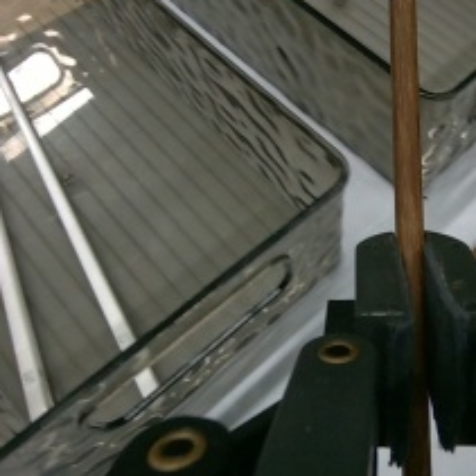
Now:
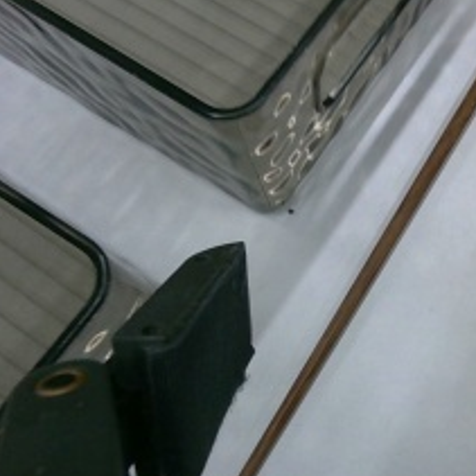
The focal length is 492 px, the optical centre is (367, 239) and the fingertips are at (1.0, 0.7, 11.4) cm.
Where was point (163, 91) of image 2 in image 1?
[392, 75]
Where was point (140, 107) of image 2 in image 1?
[352, 94]
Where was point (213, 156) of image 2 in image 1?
[393, 135]
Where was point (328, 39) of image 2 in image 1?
out of view
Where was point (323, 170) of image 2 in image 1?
[453, 174]
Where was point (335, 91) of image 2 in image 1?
out of view
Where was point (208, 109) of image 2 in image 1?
[419, 89]
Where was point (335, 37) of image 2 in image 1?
out of view
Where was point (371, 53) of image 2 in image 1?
out of view
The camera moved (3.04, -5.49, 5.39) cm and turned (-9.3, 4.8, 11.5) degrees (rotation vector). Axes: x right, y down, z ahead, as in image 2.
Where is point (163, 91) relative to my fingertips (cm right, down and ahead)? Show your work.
In image 1: (392, 75)
Lens distortion: small
Corrected for the turn = (392, 75) rotated by (9.3, -4.8, -11.5) degrees = (307, -17)
Disparity in x = 307 − 163 = 144 px
Pixels from centre = 307 − 367 = -60 px
Depth = (focal length × move right − pixels from centre × move ahead) / disparity = (492 × 3.04 − (-60) × 5.39) / 144 = (1495.68 − (-323.4)) / 144 = 1819.08 / 144 = 12.6 cm
Right of the camera = (x − centre x) × depth / focal length = (163 − 367) × 12.6 / 492 = -5.2 cm
Down from the camera = (y − centre y) × depth / focal length = (91 − 239) × 12.6 / 492 = -3.8 cm
Offset = (right, down, depth) − fingertips = (-5.2, -3.8, 12.6) − (1.0, 0.7, 11.4) = (-6.2, -4.5, 1.2) cm
Is that point where the fingertips would close? no
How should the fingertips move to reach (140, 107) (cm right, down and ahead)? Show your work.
In image 1: (352, 94)
Lens distortion: small
Corrected for the turn = (352, 94) rotated by (9.3, -4.8, -11.5) degrees = (269, 12)
Disparity in x = 269 − 140 = 129 px
Pixels from centre = 269 − 367 = -98 px
Depth = (focal length × move right − pixels from centre × move ahead) / disparity = (492 × 3.04 − (-98) × 5.39) / 129 = (1495.68 − (-528.22)) / 129 = 2023.9 / 129 = 15.7 cm
Right of the camera = (x − centre x) × depth / focal length = (140 − 367) × 15.7 / 492 = -7.2 cm
Down from the camera = (y − centre y) × depth / focal length = (107 − 239) × 15.7 / 492 = -4.2 cm
Offset = (right, down, depth) − fingertips = (-7.2, -4.2, 15.7) − (1.0, 0.7, 11.4) = (-8.2, -4.9, 4.3) cm
Is that point where the fingertips would close? no
